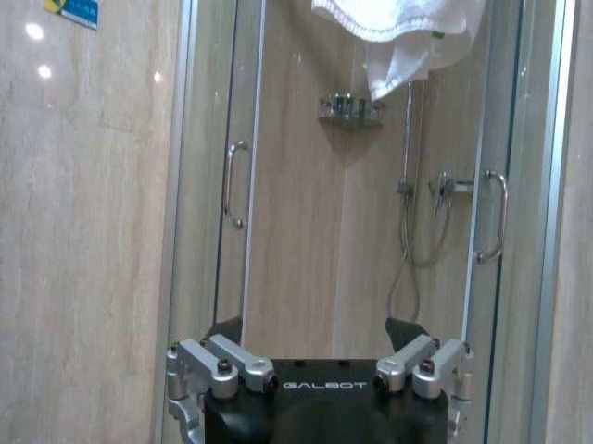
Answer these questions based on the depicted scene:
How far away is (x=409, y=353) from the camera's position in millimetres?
144

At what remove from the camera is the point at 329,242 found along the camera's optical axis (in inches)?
58.26

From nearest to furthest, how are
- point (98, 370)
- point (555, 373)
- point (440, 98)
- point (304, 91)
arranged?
point (555, 373), point (98, 370), point (440, 98), point (304, 91)

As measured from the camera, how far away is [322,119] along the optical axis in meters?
1.414

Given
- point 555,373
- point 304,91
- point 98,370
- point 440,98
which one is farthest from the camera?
point 304,91

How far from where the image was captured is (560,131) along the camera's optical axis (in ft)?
2.722

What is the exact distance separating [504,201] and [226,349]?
67.8 centimetres

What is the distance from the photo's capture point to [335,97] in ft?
4.653

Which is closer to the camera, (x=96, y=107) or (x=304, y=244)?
(x=96, y=107)

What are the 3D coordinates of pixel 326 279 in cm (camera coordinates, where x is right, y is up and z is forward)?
(14.7, -19.7, 148.0)

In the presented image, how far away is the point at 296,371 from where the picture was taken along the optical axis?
0.450ft

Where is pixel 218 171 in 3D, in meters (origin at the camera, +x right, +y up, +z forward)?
(-0.270, 0.142, 1.032)

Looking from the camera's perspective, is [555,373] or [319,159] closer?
[555,373]

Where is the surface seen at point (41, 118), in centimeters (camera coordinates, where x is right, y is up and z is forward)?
(-69.1, 21.9, 81.3)

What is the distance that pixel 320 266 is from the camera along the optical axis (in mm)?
1451

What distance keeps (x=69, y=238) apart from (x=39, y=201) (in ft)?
0.332

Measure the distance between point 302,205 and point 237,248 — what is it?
692 millimetres

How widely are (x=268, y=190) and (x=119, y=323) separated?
639 mm

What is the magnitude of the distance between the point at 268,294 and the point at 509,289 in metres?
0.863

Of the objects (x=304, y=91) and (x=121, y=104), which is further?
(x=304, y=91)

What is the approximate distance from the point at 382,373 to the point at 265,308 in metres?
1.173

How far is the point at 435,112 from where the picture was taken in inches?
46.08

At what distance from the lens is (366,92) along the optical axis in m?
1.372
